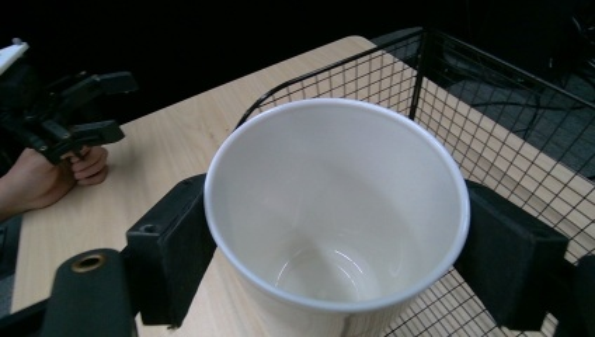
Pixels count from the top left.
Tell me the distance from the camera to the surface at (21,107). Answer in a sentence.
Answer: That's 31.7 cm.
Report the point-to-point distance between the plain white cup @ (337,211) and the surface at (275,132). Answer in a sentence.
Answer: The distance is about 4.7 cm.
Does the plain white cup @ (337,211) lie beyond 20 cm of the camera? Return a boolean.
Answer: false
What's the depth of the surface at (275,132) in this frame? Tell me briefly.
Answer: Somewhere near 9.6 cm.
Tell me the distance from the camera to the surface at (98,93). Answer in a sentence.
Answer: Its depth is about 38.2 cm.
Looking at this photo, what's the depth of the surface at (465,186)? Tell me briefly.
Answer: Roughly 7.4 cm.
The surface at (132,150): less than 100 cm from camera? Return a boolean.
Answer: true
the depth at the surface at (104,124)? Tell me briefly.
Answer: Estimated at 31.2 cm.
